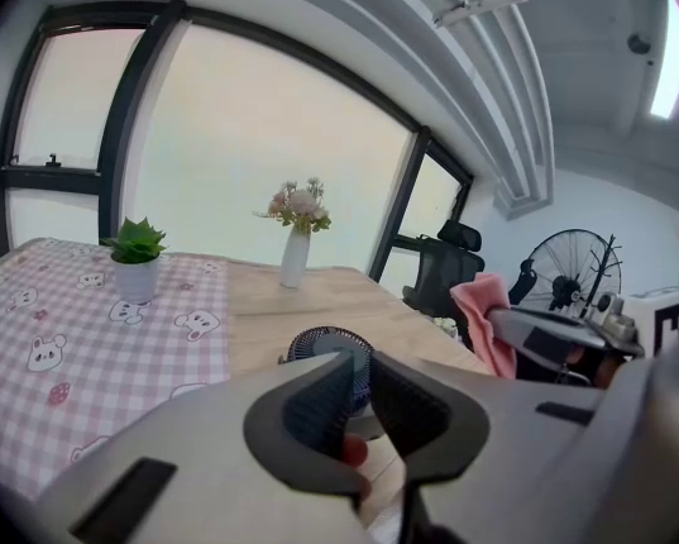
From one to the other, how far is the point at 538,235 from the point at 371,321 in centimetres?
271.7

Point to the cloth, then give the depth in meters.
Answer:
[481,310], 0.147 meters

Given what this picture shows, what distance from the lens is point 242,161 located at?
0.85 m

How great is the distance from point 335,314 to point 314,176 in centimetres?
85.7

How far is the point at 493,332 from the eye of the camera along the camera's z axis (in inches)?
5.34

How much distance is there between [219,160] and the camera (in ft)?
2.62

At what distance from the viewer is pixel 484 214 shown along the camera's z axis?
155.5 cm

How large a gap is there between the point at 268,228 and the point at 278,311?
29.22 inches

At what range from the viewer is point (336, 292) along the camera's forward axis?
66.1 centimetres

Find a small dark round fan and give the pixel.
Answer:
(328, 356)

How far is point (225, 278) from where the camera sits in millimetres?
531

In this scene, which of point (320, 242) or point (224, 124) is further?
point (320, 242)

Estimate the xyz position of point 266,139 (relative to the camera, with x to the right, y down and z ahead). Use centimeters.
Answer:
(-39.8, -68.0, 84.6)

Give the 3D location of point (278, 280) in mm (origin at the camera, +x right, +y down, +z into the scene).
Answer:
(-201, 28, 625)

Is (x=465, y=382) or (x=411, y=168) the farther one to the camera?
(x=411, y=168)

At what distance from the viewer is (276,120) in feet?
2.67

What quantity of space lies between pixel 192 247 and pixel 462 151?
2031 millimetres

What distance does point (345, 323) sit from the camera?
51.0cm

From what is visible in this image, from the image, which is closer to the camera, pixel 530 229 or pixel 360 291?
pixel 360 291
